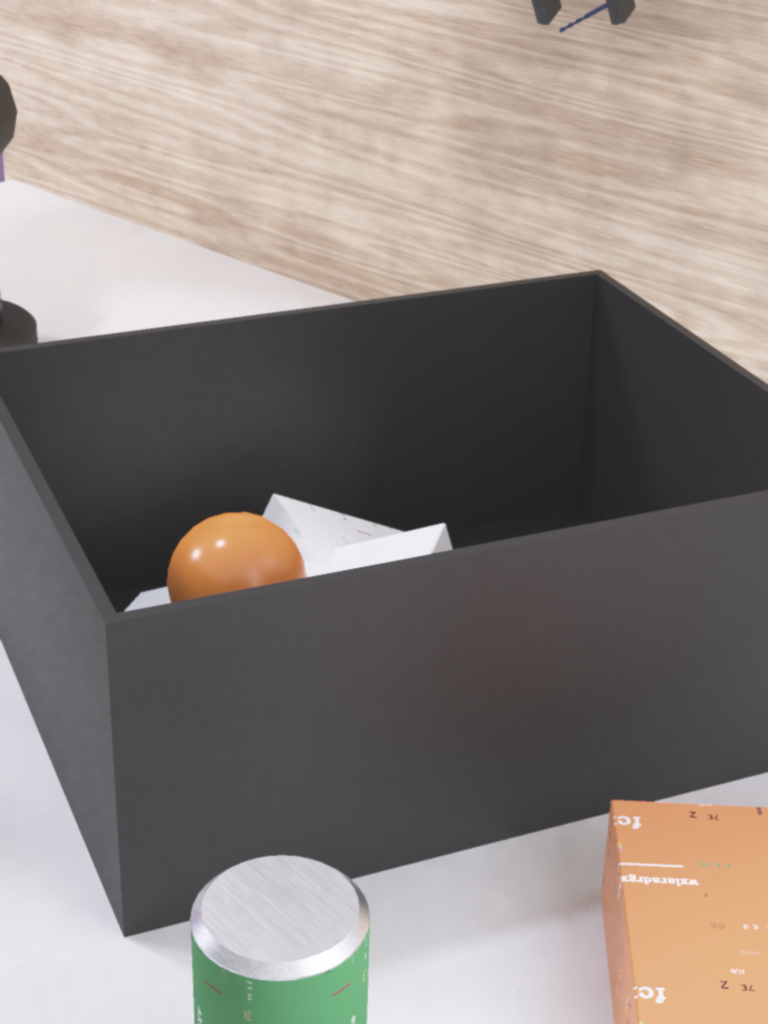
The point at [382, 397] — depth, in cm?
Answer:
107.1
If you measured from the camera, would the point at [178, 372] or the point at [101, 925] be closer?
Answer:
point at [101, 925]
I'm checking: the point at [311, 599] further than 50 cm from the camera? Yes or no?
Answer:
yes
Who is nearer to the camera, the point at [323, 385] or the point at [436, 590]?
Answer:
point at [436, 590]
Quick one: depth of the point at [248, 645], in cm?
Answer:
75.0
